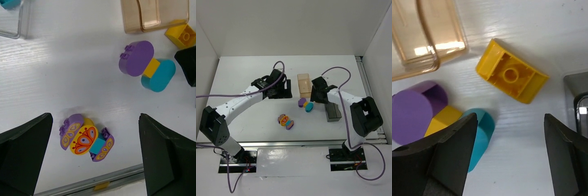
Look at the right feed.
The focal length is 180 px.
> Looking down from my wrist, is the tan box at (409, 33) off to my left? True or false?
true
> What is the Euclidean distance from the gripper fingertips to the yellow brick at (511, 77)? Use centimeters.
approximately 3.4cm
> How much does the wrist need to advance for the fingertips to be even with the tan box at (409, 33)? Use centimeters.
approximately 6.9cm
